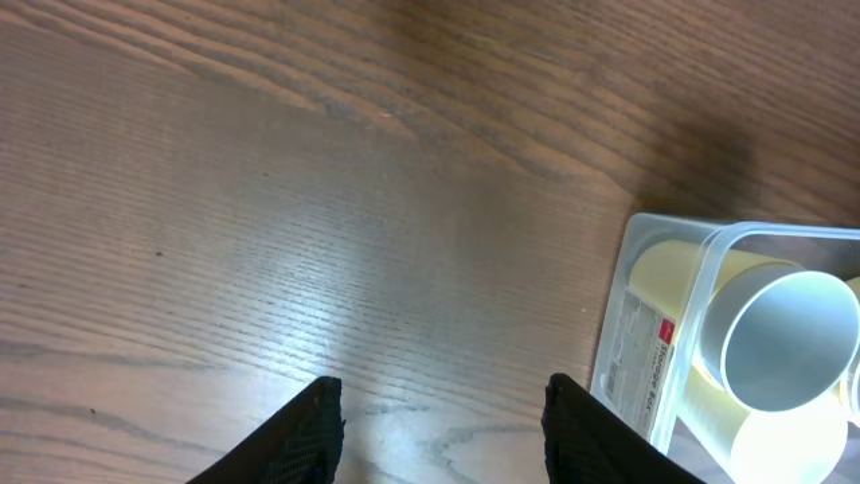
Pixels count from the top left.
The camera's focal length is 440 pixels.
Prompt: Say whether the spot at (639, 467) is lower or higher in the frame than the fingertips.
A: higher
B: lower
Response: B: lower

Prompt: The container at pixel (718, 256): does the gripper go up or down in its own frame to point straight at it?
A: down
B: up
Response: A: down

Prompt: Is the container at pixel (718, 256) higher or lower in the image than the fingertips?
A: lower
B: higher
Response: B: higher

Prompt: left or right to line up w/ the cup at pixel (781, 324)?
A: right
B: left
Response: A: right

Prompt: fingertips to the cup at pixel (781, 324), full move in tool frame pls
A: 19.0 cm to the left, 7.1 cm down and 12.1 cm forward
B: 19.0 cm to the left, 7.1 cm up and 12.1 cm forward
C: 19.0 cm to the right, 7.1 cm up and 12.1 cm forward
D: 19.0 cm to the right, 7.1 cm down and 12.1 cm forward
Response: D: 19.0 cm to the right, 7.1 cm down and 12.1 cm forward

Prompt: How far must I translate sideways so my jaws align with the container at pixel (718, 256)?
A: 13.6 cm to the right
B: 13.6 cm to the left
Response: A: 13.6 cm to the right

